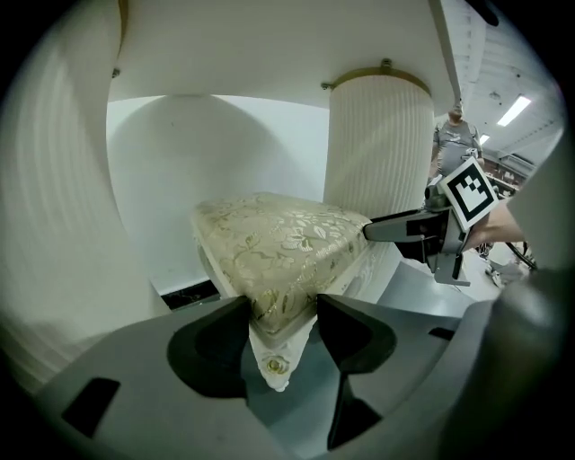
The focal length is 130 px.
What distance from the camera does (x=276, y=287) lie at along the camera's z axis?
9.1cm

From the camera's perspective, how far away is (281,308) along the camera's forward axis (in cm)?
8.5

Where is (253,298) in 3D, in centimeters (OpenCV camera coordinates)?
(-2.3, 4.8, 8.8)

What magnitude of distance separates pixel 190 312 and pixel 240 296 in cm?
4.0

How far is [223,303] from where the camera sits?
76 millimetres

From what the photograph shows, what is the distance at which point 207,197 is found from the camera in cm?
31.6

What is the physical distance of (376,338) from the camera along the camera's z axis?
39 millimetres

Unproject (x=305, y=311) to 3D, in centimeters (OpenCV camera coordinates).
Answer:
(1.5, 6.1, 9.3)

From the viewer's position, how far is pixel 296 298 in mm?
91

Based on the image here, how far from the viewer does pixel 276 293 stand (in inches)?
3.48

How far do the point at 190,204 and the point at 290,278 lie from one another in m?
0.335

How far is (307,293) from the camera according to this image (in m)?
0.096

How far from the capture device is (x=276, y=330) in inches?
3.23

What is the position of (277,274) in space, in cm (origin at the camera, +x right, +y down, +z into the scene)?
(-0.7, 3.3, 9.8)
